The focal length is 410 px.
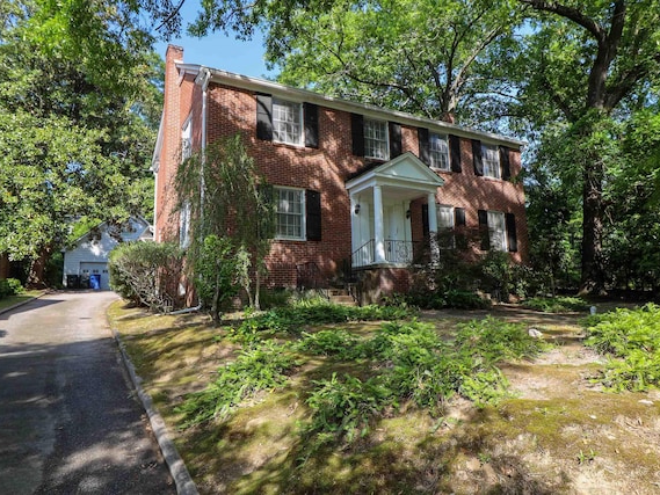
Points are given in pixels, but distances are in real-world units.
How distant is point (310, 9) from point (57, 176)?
57.4 feet

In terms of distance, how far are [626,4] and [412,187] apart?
28.7 ft

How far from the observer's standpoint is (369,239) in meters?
13.4

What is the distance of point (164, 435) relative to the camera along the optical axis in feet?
13.1

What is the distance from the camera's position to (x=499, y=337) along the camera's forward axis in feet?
14.6

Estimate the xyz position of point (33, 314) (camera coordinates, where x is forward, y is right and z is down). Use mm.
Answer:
(13235, -9416, 2138)

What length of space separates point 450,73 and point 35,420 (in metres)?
21.7

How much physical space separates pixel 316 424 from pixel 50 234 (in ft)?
70.0

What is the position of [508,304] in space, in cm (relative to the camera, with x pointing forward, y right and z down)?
(1301, 580, 184)

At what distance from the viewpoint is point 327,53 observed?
21.6 m

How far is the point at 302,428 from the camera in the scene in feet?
11.3

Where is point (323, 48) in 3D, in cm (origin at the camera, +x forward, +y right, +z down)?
(2127, -34, -1041)

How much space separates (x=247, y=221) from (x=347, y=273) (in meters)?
5.02

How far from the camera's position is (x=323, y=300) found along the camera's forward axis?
10.4 meters

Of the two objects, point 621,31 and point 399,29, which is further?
point 399,29

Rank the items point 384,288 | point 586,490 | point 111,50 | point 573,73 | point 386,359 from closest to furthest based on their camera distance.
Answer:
point 586,490 → point 386,359 → point 111,50 → point 384,288 → point 573,73

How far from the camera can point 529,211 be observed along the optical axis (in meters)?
19.5

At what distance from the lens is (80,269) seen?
3189 centimetres

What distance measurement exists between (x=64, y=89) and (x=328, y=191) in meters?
20.1

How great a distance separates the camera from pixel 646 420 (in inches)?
99.9

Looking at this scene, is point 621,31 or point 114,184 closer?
point 621,31

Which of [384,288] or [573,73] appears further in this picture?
[573,73]

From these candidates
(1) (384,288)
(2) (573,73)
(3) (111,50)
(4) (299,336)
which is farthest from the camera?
(2) (573,73)
